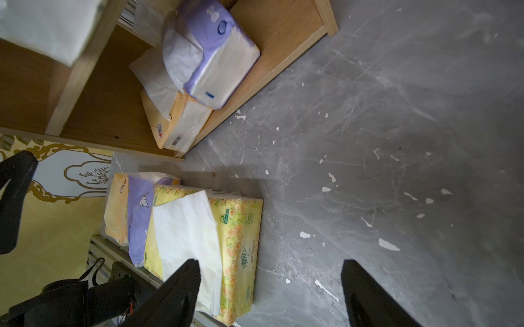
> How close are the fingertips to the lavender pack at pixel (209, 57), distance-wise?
~8.6 inches
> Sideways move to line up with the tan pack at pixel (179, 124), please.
Left by 5.2 inches
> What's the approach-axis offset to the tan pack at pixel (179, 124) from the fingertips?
~7.9 inches
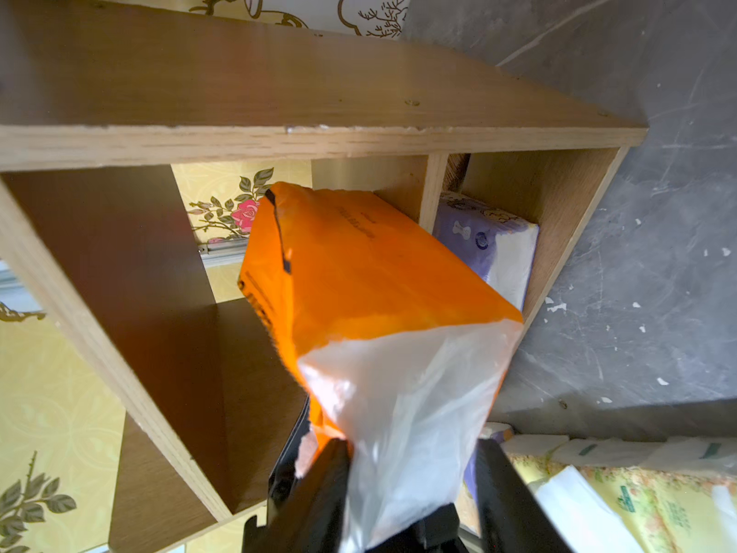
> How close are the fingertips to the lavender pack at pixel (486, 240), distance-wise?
~7.9 inches
